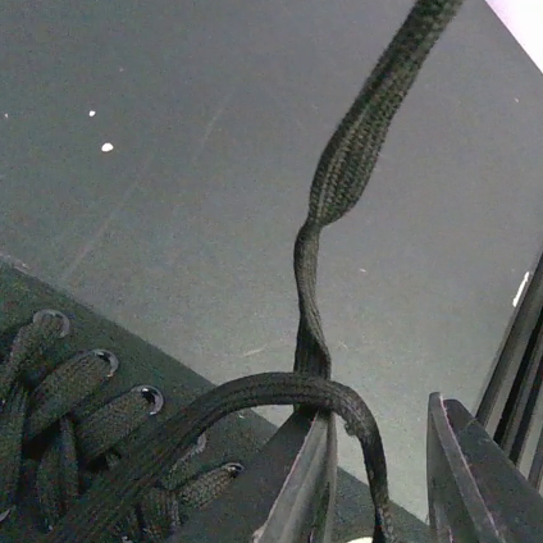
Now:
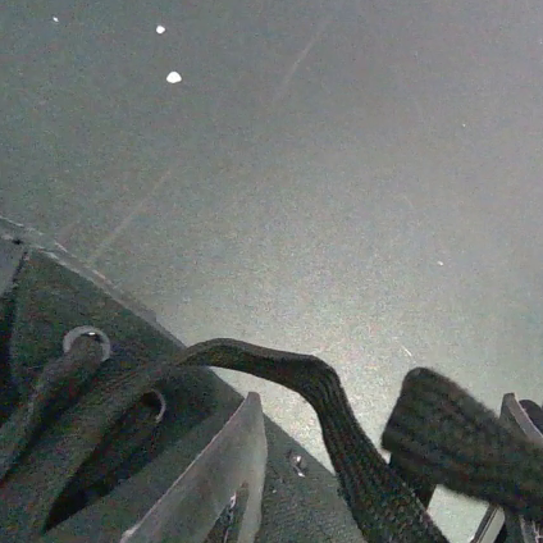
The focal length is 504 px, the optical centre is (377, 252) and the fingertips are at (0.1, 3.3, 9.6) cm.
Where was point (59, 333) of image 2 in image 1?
[28, 312]
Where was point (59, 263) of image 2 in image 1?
[24, 272]
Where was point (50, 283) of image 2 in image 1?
[19, 283]
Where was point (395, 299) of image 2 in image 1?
[325, 302]
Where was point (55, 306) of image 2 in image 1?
[24, 296]
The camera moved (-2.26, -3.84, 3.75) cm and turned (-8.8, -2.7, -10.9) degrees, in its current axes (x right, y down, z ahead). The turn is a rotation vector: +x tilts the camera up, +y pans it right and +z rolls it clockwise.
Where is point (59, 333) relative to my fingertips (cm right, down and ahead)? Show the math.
Match in image 1: (28, 312)
Lens distortion: small
Corrected for the turn = (28, 312) rotated by (8.8, 2.7, 10.9) degrees = (63, 171)
Parallax in y = 171 - 333 = -162 px
Pixels from centre = 171 - 252 = -81 px
Depth = (focal length × move down - pixels from centre × move ahead) / parallax = (504 × (-3.84) - (-81) × 3.75) / (-162) = (-1935.36 - (-303.75)) / (-162) = -1631.61 / (-162) = 10.1 cm
Right of the camera = (x - centre x) × depth / focal length = (59 - 377) × 10.1 / 504 = -6.4 cm
Down from the camera = (y - centre y) × depth / focal length = (333 - 252) × 10.1 / 504 = 1.6 cm
From the fingertips = (right, down, depth) - fingertips = (-6.4, 1.6, 10.1) - (0.1, 3.3, 9.6) = (-6.5, -1.7, 0.5) cm
Between the fingers? no
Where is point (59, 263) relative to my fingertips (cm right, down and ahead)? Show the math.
Match in image 1: (24, 272)
Lens distortion: small
Corrected for the turn = (24, 272) rotated by (8.8, 2.7, 10.9) degrees = (63, 131)
Parallax in y = 131 - 263 = -132 px
Pixels from centre = 131 - 252 = -121 px
Depth = (focal length × move down - pixels from centre × move ahead) / parallax = (504 × (-3.84) - (-121) × 3.75) / (-132) = (-1935.36 - (-453.75)) / (-132) = -1481.61 / (-132) = 11.2 cm
Right of the camera = (x - centre x) × depth / focal length = (59 - 377) × 11.2 / 504 = -7.1 cm
Down from the camera = (y - centre y) × depth / focal length = (263 - 252) × 11.2 / 504 = 0.2 cm
From the fingertips = (right, down, depth) - fingertips = (-7.1, 0.2, 11.2) - (0.1, 3.3, 9.6) = (-7.2, -3.1, 1.6) cm
Between the fingers? no
